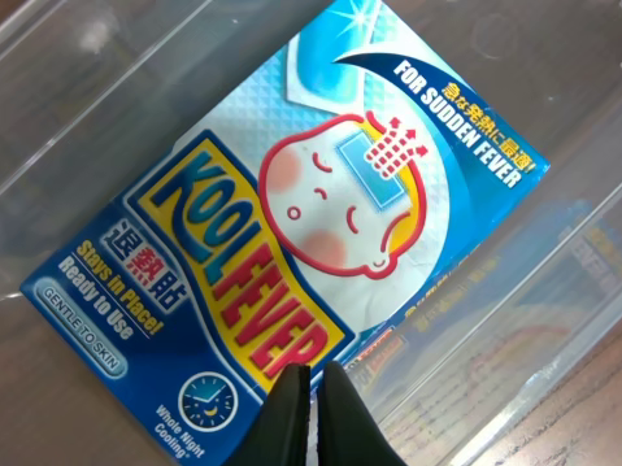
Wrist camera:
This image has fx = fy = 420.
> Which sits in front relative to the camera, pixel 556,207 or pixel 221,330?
pixel 221,330
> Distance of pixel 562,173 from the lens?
~18.8 cm
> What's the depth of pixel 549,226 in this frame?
~18.7 cm
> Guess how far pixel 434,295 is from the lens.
~18.4 cm
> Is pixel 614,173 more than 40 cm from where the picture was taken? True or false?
false
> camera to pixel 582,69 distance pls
~19.1 cm
